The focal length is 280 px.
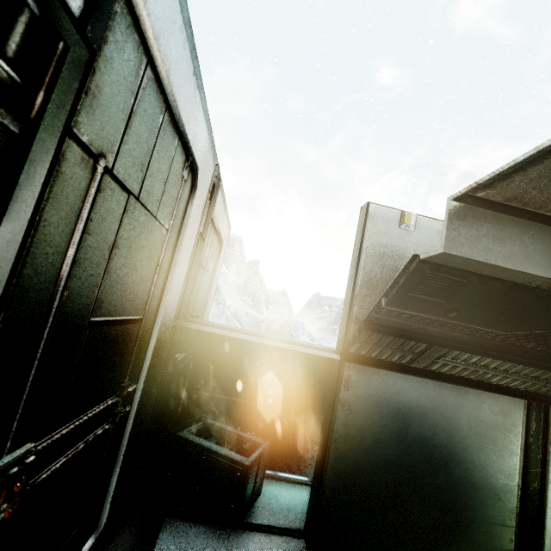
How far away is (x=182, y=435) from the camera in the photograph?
7.57 ft

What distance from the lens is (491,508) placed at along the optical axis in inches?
83.9

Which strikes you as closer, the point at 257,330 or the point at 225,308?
the point at 225,308

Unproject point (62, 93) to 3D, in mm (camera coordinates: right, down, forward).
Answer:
(-503, -430, 650)

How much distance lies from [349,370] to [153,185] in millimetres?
1862

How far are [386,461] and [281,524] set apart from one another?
96 centimetres

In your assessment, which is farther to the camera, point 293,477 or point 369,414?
point 293,477

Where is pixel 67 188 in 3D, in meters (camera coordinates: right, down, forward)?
(-0.55, -0.23, 0.73)

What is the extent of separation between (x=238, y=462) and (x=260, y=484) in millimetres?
517

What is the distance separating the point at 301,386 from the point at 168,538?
2030 millimetres

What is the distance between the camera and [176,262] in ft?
5.82

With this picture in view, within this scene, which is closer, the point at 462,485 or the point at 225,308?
the point at 462,485

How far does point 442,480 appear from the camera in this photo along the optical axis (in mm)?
2121

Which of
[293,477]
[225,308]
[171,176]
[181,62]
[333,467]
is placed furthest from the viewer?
[225,308]

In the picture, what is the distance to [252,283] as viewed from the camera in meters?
47.7

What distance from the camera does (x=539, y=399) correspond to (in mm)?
2225

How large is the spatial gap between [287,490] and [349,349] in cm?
165

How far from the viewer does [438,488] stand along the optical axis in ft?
6.93

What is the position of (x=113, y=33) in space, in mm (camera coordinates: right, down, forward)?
(-453, -677, 770)

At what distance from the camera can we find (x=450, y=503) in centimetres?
211

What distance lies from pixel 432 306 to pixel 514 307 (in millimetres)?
432

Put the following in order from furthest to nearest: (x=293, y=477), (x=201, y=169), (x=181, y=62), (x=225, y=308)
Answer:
(x=225, y=308)
(x=293, y=477)
(x=201, y=169)
(x=181, y=62)

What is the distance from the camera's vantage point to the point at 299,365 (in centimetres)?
328
